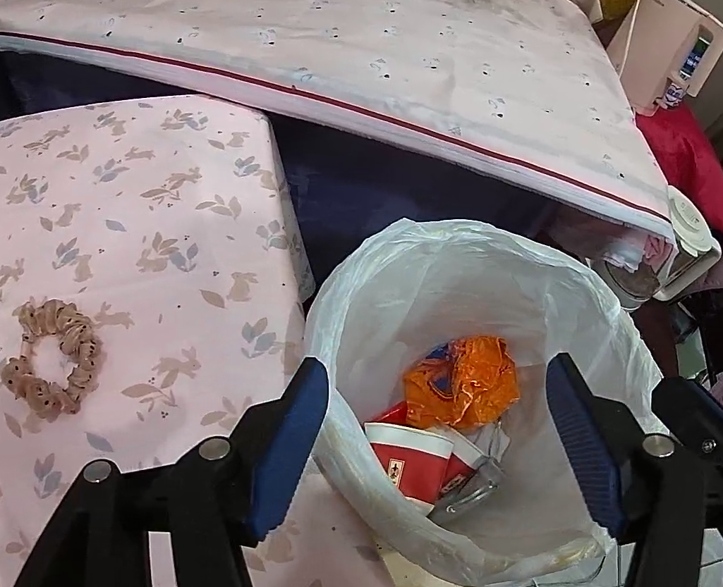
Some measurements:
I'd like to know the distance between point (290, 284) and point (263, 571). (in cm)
18 centimetres
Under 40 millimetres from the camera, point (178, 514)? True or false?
false
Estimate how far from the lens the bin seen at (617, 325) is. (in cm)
30 centimetres
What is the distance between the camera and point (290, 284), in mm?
293 millimetres
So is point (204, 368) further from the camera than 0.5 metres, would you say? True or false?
false
